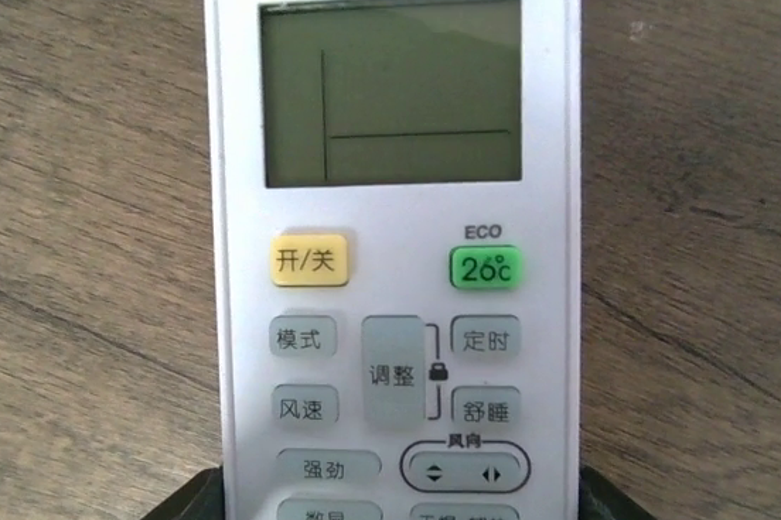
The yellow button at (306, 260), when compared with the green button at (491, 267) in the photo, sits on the left.
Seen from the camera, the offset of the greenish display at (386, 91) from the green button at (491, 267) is 1.5 centimeters left, 2.6 centimeters up and 0.1 centimeters forward.
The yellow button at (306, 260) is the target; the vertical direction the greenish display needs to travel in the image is down.
